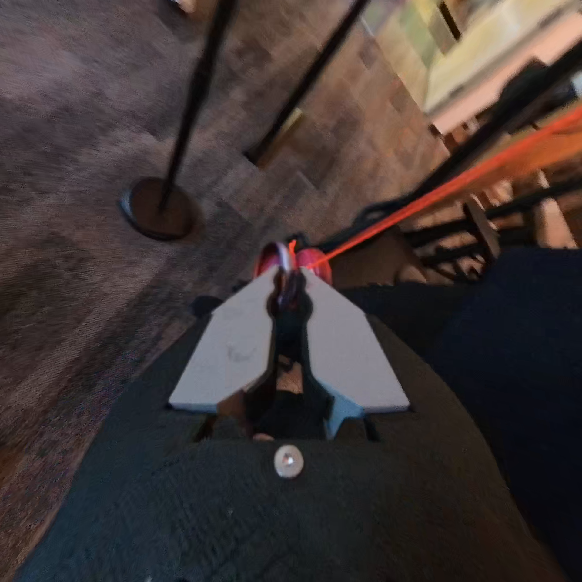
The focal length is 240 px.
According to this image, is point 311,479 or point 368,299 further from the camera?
point 368,299

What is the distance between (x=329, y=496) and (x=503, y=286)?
0.959ft

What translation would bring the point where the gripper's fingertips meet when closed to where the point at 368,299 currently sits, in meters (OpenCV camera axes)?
(0.124, 0.029, 0.236)

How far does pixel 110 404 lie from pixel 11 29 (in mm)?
1230

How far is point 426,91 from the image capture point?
2.720 m

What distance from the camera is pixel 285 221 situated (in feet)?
4.107

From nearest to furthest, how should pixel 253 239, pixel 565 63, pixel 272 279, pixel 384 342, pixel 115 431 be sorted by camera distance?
pixel 115 431 < pixel 384 342 < pixel 272 279 < pixel 565 63 < pixel 253 239

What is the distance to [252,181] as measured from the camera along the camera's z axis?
1186mm

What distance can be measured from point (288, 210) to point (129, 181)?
0.695 meters

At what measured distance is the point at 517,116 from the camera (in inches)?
12.87

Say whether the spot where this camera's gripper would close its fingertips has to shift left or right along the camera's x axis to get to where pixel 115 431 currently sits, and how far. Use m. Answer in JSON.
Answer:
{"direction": "left", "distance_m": 0.042}

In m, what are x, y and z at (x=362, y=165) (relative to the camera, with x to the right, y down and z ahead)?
(0.508, -0.891, 1.737)

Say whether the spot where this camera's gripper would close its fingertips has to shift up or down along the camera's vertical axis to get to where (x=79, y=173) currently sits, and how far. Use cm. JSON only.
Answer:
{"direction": "up", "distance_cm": 37.2}

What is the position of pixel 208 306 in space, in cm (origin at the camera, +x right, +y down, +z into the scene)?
(-31.3, 6.1, 92.8)

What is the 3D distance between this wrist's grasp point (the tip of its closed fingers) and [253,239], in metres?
1.014

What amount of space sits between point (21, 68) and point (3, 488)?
3.971ft

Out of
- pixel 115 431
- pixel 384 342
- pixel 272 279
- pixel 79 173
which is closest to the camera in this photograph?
pixel 115 431

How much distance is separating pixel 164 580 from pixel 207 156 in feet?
4.167

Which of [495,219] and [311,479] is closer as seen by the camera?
[311,479]

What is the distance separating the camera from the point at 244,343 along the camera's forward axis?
82 millimetres

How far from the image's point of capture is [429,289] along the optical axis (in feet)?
1.118

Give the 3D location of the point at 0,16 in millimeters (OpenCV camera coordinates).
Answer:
(-917, -867, 771)

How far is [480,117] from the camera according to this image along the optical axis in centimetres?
285.6

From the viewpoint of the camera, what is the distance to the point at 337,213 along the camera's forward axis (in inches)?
58.59

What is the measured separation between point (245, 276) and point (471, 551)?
3.476 feet

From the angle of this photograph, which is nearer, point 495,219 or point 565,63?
point 565,63

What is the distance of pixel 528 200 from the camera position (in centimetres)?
106.2
